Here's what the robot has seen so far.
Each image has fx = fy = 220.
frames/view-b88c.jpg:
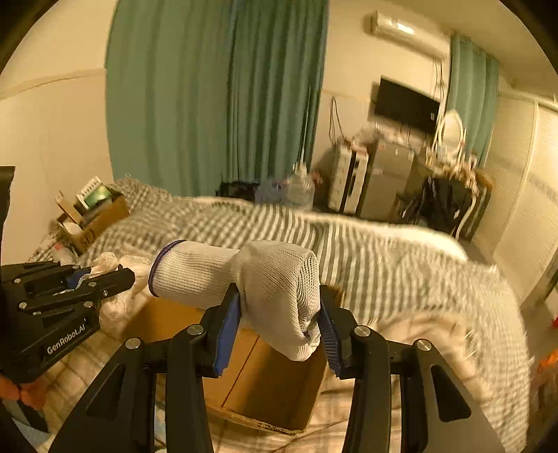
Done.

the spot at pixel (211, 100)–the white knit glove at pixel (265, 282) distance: 1.94 m.
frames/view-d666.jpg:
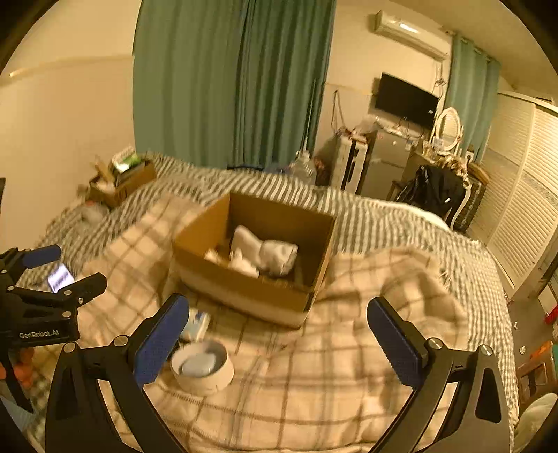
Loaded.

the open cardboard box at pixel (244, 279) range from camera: 0.26 m.
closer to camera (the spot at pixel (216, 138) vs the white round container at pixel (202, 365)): The white round container at pixel (202, 365).
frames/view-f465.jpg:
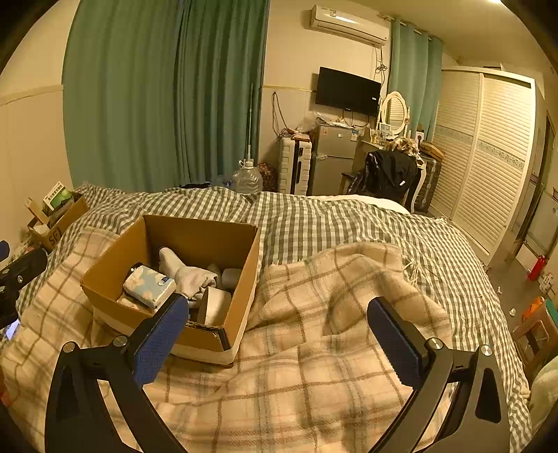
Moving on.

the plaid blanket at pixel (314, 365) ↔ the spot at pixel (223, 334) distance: 0.11 m.
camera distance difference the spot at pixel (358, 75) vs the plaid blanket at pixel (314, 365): 1.55 m.
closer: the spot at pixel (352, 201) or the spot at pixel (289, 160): The spot at pixel (352, 201).
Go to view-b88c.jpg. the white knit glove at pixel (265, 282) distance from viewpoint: 0.10 m.
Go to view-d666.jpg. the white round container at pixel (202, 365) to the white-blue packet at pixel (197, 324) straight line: 0.07 m.
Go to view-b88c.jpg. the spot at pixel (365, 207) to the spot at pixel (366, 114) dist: 0.96 m.
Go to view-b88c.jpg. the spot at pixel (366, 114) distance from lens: 1.78 m.
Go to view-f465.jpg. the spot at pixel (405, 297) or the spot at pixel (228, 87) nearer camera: The spot at pixel (405, 297).
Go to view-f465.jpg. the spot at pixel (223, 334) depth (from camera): 0.18 m.
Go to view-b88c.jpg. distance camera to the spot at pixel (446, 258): 0.42 m.
